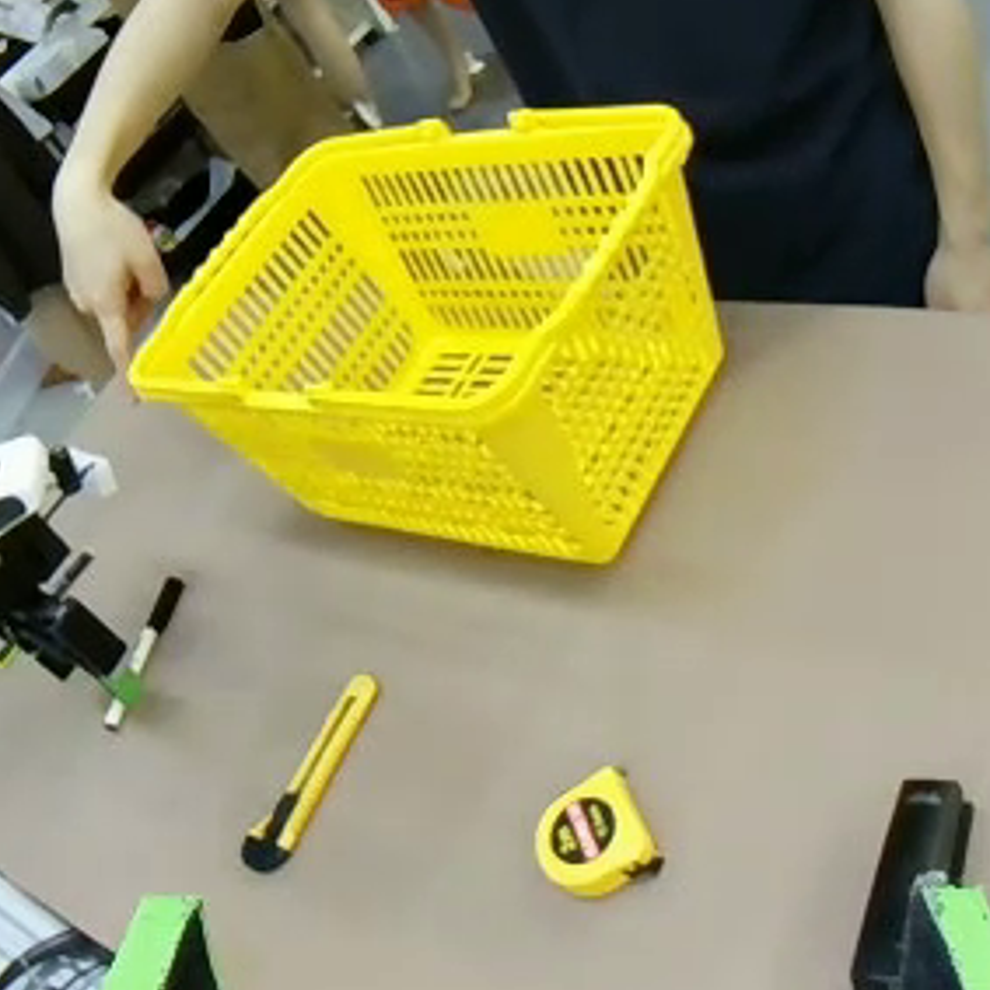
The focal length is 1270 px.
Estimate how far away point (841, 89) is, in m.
0.911
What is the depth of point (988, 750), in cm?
60.4
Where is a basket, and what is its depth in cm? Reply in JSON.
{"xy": [449, 334], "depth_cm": 100.4}
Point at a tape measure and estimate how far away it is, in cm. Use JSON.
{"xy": [596, 848], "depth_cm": 64.8}
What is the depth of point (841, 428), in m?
0.783
